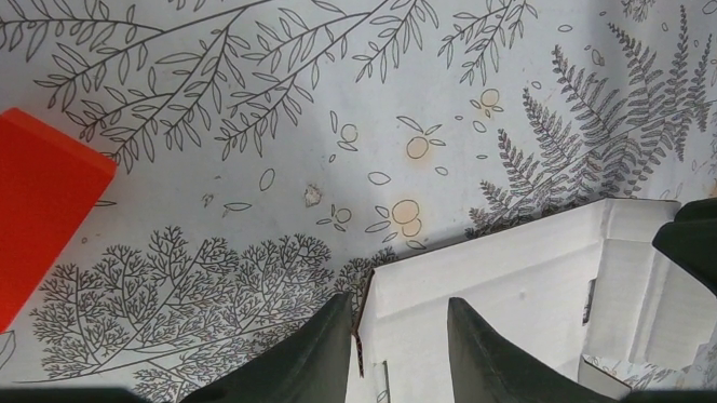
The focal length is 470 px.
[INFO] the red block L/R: Left
